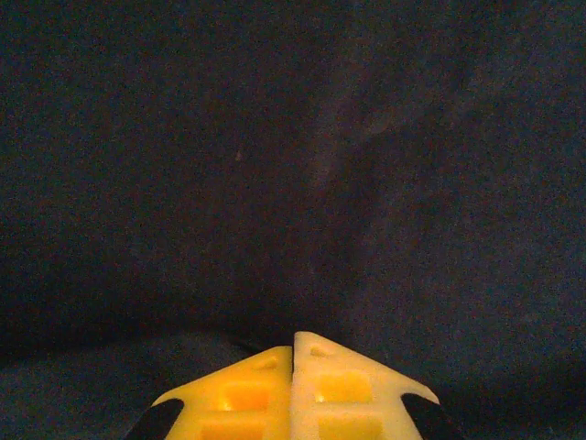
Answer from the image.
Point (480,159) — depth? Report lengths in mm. approx. 103 millimeters
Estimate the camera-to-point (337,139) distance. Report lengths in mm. approx. 103 millimeters
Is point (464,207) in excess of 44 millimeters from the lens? yes
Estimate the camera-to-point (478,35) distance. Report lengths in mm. approx. 95 millimeters
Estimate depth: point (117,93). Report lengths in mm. approx. 102 millimeters
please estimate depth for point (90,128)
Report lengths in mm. approx. 105 millimeters
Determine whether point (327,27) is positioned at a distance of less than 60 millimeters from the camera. no
